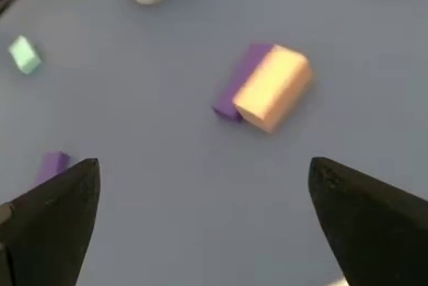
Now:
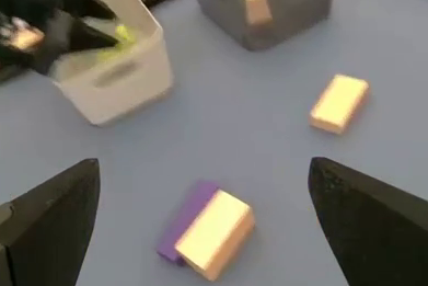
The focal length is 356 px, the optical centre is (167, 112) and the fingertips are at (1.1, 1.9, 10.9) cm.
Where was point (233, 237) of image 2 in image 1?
[291, 89]
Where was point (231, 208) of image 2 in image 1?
[288, 62]
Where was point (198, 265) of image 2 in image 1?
[255, 114]
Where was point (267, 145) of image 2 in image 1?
[328, 1]
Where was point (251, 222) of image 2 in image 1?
[309, 76]
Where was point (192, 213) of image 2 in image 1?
[247, 71]
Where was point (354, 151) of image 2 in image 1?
out of view
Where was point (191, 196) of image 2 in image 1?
[245, 57]
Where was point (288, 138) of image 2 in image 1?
out of view
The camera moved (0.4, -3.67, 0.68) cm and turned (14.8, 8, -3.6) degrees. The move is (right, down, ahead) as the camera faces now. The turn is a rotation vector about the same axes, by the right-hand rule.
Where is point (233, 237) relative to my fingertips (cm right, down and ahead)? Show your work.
Match in image 1: (291, 89)
Lens distortion: small
With the camera's turn undone = (291, 89) rotated by (-14.8, -8, 3.6) degrees = (237, 187)
Parallax in y = 187 - 237 = -50 px
Pixels from centre = 187 - 112 = 75 px
Depth = (focal length × move down - pixels from centre × move ahead) / parallax = (356 × (-3.67) - 75 × 0.68) / (-50) = (-1306.52 - 51) / (-50) = -1357.52 / (-50) = 27.2 cm
Right of the camera = (x - centre x) × depth / focal length = (233 - 167) × 27.2 / 356 = 5.0 cm
Down from the camera = (y - centre y) × depth / focal length = (237 - 112) × 27.2 / 356 = 9.6 cm
From the fingertips = (right, down, depth) - fingertips = (5.0, 9.6, 27.2) - (1.1, 1.9, 10.9) = (3.9, 7.7, 16.3) cm
Would closing now pinch that exact spot? no
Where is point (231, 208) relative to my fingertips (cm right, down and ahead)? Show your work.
Match in image 1: (288, 62)
Lens distortion: small
With the camera's turn undone = (288, 62) rotated by (-14.8, -8, 3.6) degrees = (234, 161)
Parallax in y = 161 - 208 = -47 px
Pixels from centre = 161 - 112 = 49 px
Depth = (focal length × move down - pixels from centre × move ahead) / parallax = (356 × (-3.67) - 49 × 0.68) / (-47) = (-1306.52 - 33.32) / (-47) = -1339.84 / (-47) = 28.5 cm
Right of the camera = (x - centre x) × depth / focal length = (231 - 167) × 28.5 / 356 = 5.1 cm
Down from the camera = (y - centre y) × depth / focal length = (208 - 112) × 28.5 / 356 = 7.7 cm
From the fingertips = (right, down, depth) - fingertips = (5.1, 7.7, 28.5) - (1.1, 1.9, 10.9) = (4.0, 5.8, 17.6) cm
Would closing now pinch that exact spot? no
